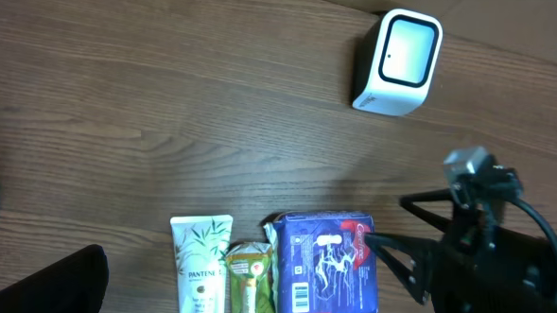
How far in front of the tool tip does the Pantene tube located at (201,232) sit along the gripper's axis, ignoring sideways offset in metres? 0.227 metres ahead.
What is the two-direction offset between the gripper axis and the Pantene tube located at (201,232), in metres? To line the gripper up with the Pantene tube located at (201,232) in its own frame, it should move 0.076 metres to the left and 0.180 metres down.
